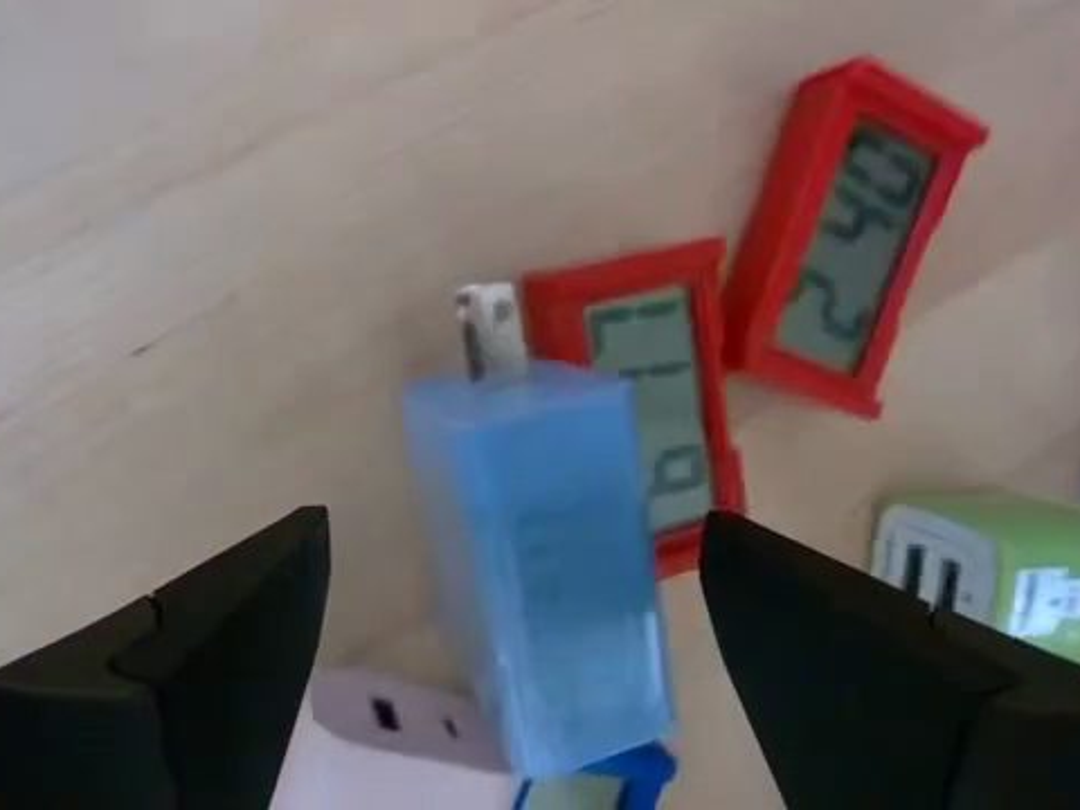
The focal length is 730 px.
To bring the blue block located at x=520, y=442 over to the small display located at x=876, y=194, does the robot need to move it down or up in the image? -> up
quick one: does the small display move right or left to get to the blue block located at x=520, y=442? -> left
